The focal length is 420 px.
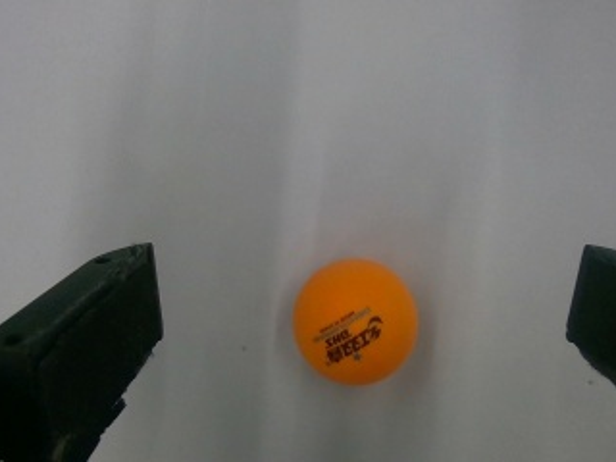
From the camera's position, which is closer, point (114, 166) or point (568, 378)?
point (568, 378)

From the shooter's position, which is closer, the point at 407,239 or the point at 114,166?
the point at 407,239

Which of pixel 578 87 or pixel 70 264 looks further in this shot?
pixel 70 264

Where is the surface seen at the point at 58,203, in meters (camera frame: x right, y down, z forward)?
(-0.106, -0.012, 0.183)

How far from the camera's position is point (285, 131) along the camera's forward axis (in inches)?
6.50

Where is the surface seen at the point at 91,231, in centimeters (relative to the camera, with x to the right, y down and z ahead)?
(-9.1, 0.0, 18.0)

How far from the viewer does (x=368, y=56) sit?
6.28 inches

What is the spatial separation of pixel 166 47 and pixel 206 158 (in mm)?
50

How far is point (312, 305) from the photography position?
0.413 feet

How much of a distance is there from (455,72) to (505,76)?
0.02 meters

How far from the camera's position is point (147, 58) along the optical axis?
17.6 centimetres

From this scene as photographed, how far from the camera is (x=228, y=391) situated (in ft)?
0.55

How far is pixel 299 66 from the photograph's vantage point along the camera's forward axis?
0.16 meters

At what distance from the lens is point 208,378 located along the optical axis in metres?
0.17

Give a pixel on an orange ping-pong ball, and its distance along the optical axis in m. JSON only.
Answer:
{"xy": [357, 320], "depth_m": 0.119}

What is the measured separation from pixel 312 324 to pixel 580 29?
0.465 ft

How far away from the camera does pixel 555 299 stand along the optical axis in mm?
146

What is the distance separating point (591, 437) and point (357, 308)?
0.10m
